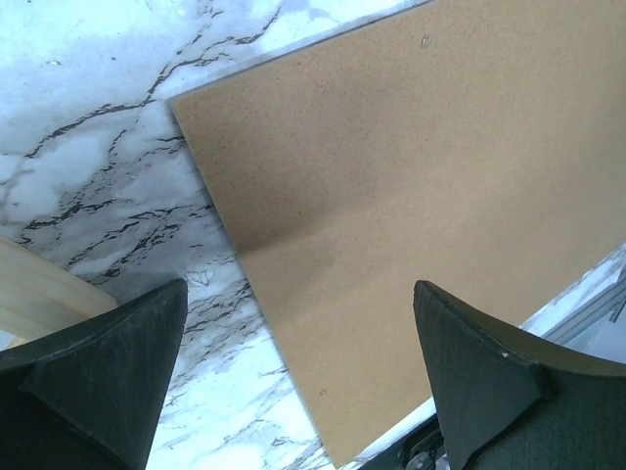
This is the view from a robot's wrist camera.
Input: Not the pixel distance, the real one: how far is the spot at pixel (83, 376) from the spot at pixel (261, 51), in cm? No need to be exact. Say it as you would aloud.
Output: ten centimetres
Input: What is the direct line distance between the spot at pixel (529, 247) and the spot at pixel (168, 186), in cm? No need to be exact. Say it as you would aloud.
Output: twenty-eight centimetres
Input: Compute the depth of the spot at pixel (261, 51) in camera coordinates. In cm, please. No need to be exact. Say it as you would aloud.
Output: twelve centimetres
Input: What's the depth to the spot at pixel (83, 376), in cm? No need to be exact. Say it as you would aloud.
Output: eight centimetres
